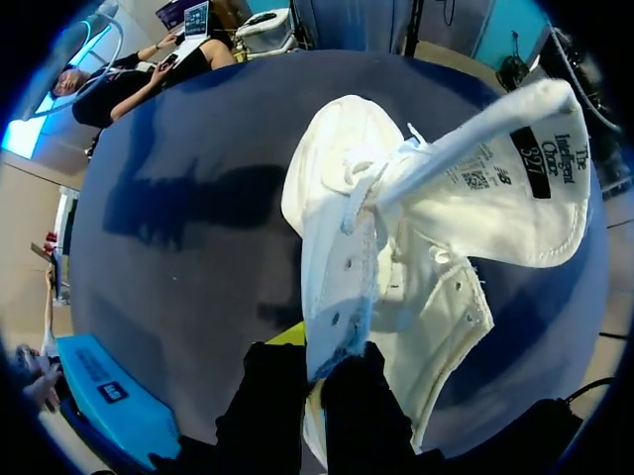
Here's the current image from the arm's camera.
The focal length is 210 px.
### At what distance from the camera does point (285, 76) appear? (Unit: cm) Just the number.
24.4

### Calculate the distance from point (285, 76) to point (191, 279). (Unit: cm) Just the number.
31.8

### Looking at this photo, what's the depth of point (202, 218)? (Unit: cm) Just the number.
23.0

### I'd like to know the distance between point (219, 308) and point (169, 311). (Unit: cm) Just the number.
9.1

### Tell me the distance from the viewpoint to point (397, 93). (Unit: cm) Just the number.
21.3

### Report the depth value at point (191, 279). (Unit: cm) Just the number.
22.2

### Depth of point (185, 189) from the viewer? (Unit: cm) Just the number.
24.2

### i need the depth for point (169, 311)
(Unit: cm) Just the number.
22.3

